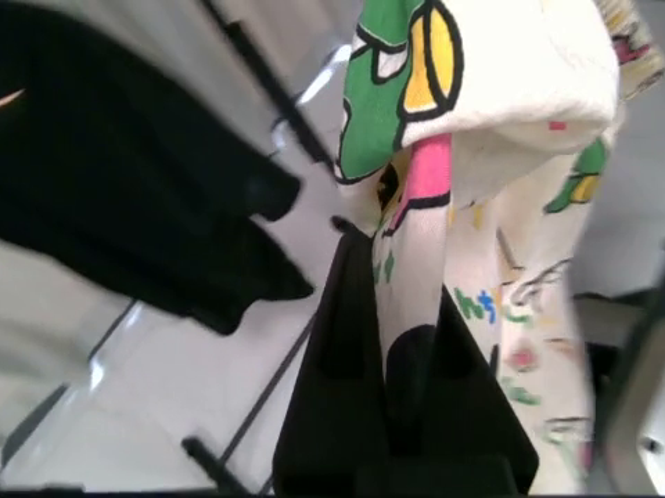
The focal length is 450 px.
Does the camera see the surface at column 632, row 204 from a shorter distance than the surface at column 248, row 51? Return JSON. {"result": false}
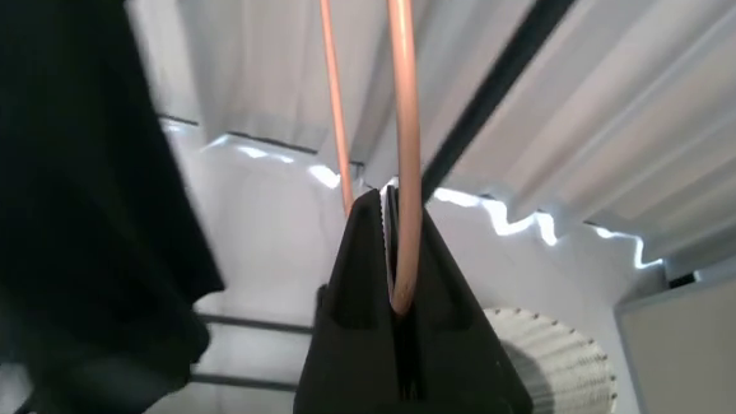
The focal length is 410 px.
Does the camera see the surface at column 723, row 210 from a shorter distance than the surface at column 606, row 135? Return JSON. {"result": false}
